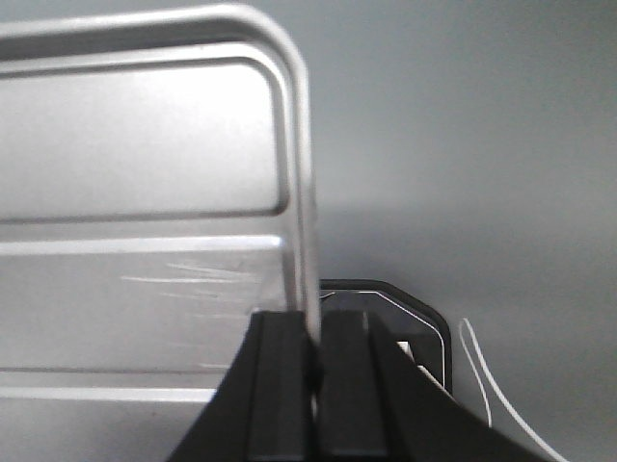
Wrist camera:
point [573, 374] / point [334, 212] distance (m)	0.636
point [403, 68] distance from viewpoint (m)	0.978
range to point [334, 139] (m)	1.040
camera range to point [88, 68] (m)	0.134
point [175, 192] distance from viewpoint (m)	0.147
